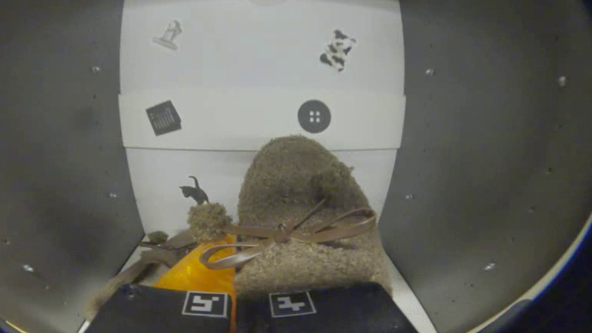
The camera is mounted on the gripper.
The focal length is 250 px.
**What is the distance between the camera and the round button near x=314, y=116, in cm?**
28.2 cm.

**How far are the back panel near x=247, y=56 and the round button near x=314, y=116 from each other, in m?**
It comes to 0.109 m.

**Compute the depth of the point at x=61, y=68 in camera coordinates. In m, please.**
Roughly 0.131 m.

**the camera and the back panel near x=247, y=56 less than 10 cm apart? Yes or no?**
no

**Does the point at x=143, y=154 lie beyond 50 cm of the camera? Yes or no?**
no

